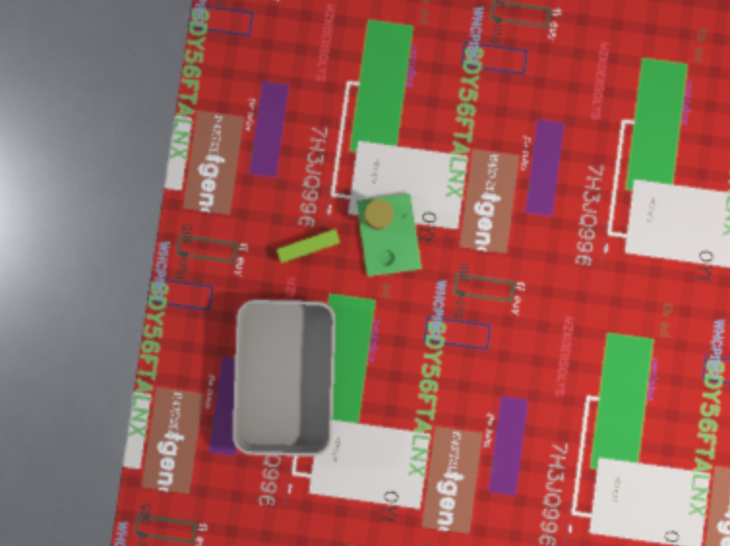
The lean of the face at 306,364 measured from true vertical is 90°.
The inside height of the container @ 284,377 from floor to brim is 4 centimeters.
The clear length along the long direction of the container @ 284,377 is 15 centimeters.
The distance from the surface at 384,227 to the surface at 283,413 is 22 centimeters.
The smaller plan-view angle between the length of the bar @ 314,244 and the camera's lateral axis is 19°.
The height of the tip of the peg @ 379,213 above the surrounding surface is 4 centimeters.
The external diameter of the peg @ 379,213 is 3 centimeters.
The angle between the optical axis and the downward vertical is 2°.
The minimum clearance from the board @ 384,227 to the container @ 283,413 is 5 centimeters.
